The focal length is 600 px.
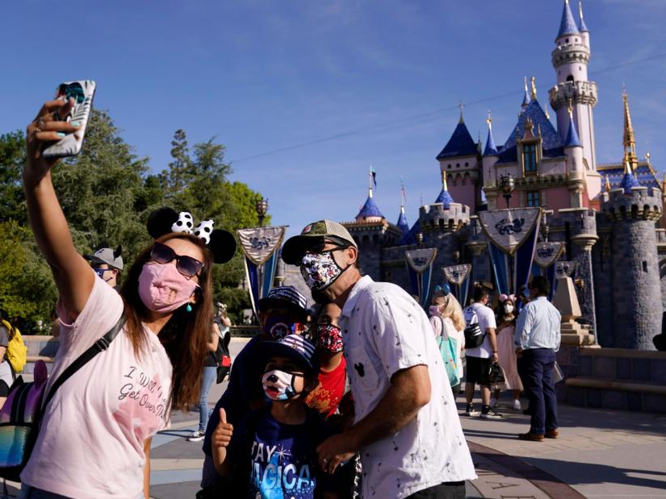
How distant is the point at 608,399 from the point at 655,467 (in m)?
4.43

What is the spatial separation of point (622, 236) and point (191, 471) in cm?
3379

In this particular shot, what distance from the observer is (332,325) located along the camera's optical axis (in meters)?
2.94

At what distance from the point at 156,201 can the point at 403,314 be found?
32.6 m

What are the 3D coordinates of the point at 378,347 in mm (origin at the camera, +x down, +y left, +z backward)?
(341, -156, -2087)

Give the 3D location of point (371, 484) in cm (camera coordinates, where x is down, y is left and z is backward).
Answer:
(83, -13, -210)

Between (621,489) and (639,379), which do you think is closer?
(621,489)

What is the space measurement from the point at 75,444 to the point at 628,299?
35.9m

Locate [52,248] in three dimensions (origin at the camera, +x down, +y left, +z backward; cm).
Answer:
(0, 75, -156)

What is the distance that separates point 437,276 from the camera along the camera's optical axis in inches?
1432

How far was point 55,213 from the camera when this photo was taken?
153cm

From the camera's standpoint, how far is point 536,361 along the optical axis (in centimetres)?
673

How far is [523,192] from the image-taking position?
41.6 metres

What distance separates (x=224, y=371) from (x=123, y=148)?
28.1 m

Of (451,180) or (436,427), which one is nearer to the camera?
(436,427)

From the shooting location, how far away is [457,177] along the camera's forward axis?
49336mm

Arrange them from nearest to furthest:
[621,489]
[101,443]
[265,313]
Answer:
1. [101,443]
2. [265,313]
3. [621,489]

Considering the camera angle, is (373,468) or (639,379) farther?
(639,379)

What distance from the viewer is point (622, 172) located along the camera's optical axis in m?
55.8

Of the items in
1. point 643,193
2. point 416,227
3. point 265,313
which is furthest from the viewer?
point 416,227

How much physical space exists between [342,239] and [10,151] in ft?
158

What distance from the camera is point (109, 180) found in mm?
29767

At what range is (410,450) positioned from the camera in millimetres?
2051
